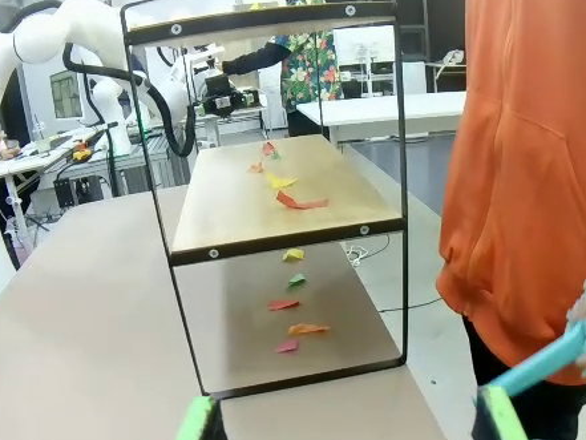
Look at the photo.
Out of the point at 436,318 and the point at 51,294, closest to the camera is the point at 51,294.
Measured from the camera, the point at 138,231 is 91.4 cm away.
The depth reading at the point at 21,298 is 70.7 cm.
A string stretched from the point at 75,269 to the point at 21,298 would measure 11.4 cm.
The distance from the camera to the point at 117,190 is 238.1 cm.
